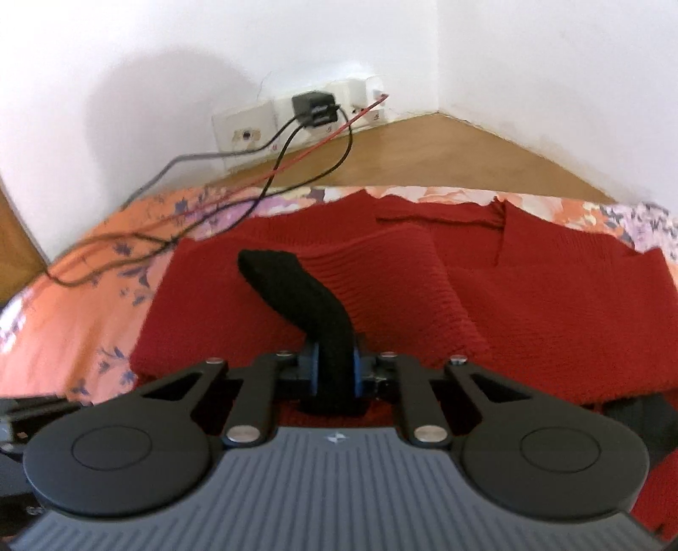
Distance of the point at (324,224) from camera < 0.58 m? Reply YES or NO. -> YES
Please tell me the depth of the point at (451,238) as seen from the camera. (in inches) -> roughly 10.6 in
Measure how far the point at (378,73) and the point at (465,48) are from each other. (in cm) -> roughly 17.0 cm
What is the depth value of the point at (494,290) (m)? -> roughly 0.203 m
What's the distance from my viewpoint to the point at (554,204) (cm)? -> roughly 30.4 cm
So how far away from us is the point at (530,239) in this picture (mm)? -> roughly 253 mm
